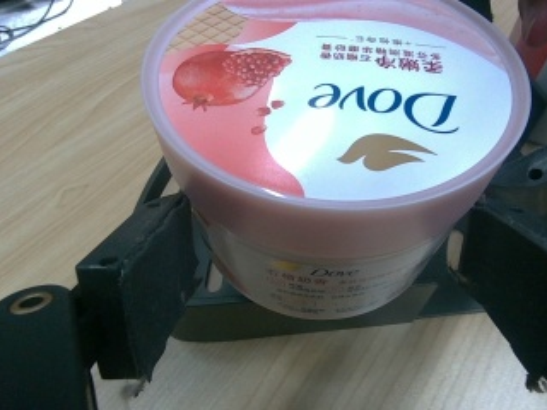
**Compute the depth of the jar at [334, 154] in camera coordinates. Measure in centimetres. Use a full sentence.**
The photo places the jar at [334, 154] at a depth of 6.8 centimetres.

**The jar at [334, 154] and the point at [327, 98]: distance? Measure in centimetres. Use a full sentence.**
In the real scene, the jar at [334, 154] and the point at [327, 98] are separated by 1.6 centimetres, point to point.

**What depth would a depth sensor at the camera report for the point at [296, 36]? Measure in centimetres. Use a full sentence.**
The distance between the lens and the point at [296, 36] is 9.0 centimetres.

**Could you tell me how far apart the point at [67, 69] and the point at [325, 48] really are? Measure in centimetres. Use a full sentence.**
The direct distance between the point at [67, 69] and the point at [325, 48] works out to 30.3 centimetres.

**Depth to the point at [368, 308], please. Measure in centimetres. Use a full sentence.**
Measured from the camera, the point at [368, 308] is 9.9 centimetres away.

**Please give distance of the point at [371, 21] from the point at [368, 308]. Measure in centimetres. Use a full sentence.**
The segment joining the point at [371, 21] and the point at [368, 308] has a length of 7.4 centimetres.

